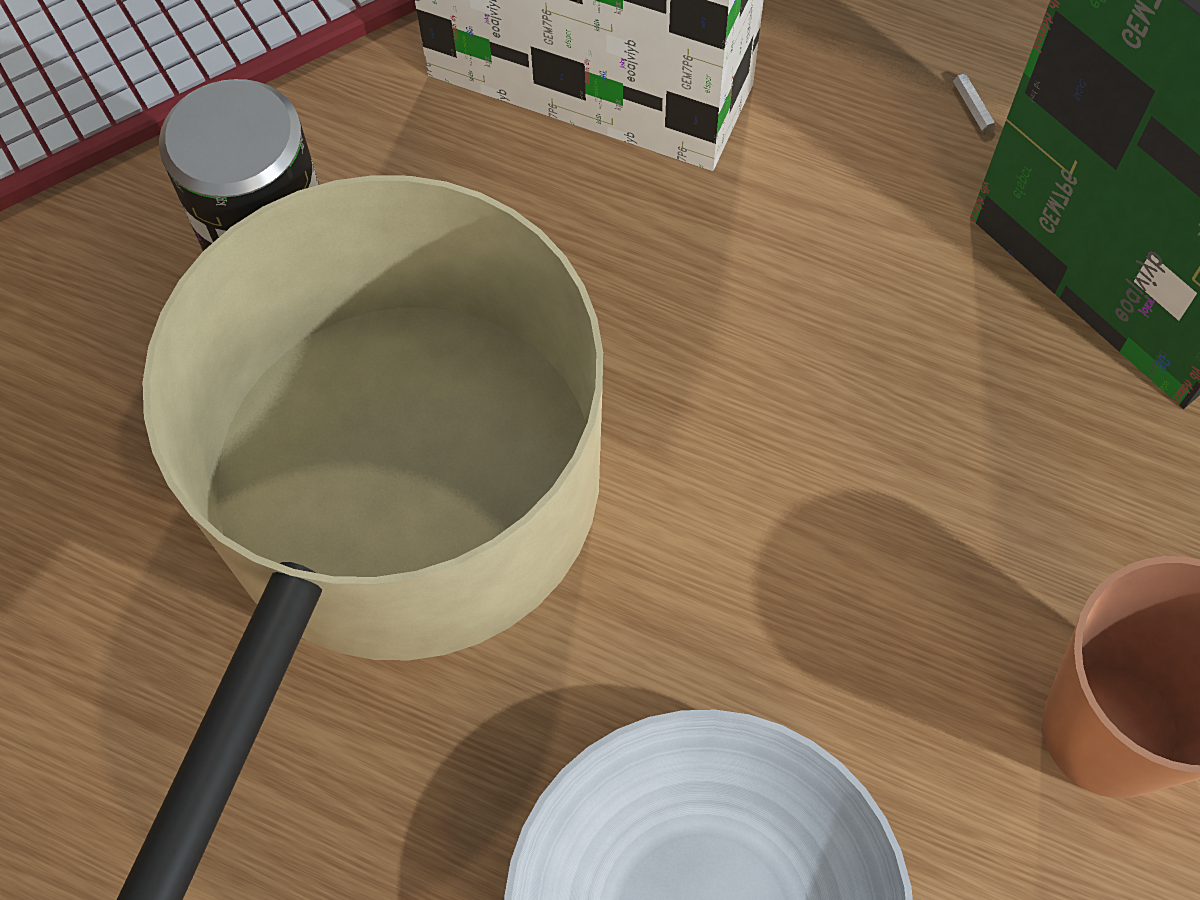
The camera is separated from the pot at (367, 444) by 0.785 m.
Judging by eye, the cup at (1131, 683) is 0.729 m from the camera.
Measured from the camera, the spot at (802, 211) is 0.845 m away.
The z-distance from the camera to the spot at (253, 302) is 0.756 m.
Seen from the camera, the spot at (1041, 185) lies at a depth of 0.772 m.
